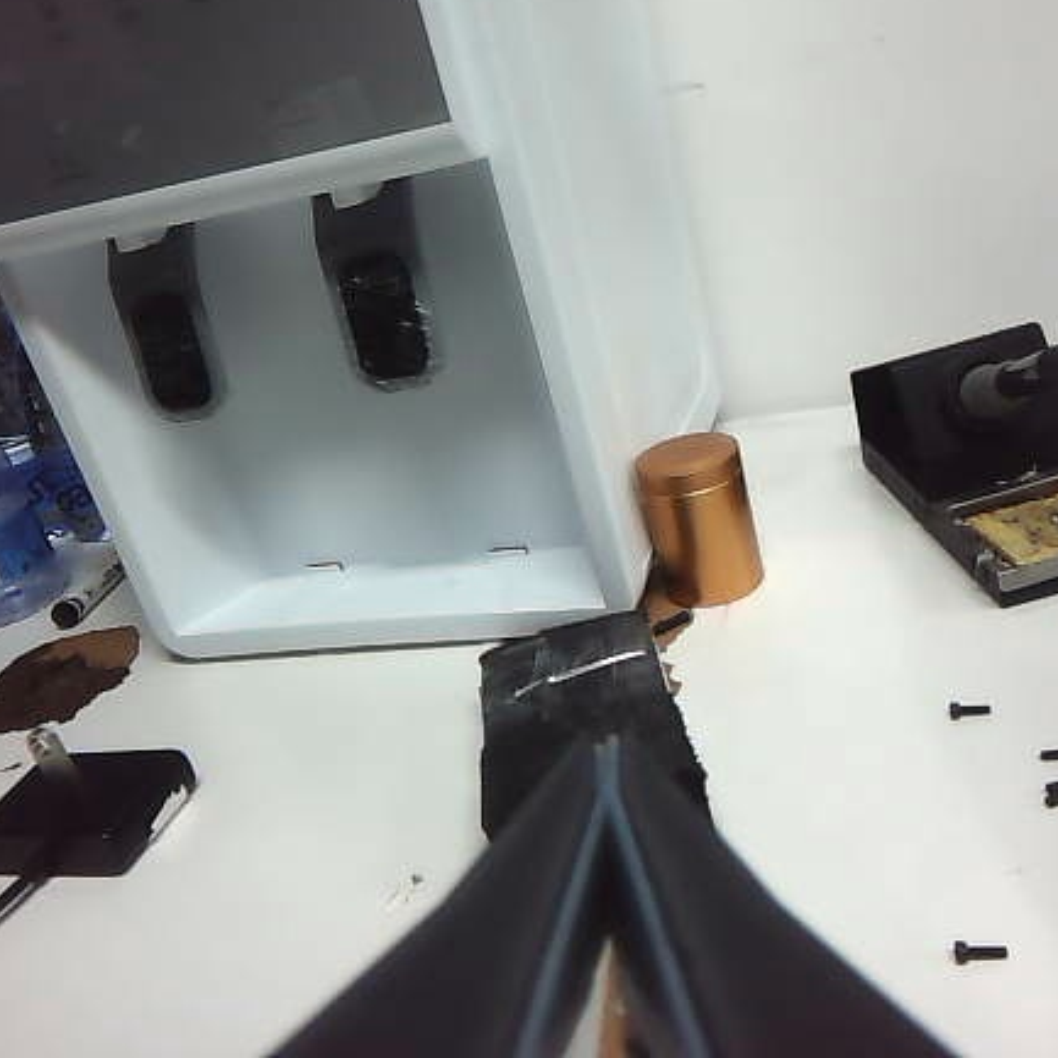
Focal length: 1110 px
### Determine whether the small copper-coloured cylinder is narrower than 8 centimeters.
Yep.

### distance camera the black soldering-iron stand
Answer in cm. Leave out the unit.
49

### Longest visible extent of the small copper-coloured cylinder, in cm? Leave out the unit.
7

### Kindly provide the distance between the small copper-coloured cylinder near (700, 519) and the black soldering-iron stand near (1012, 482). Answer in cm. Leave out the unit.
14

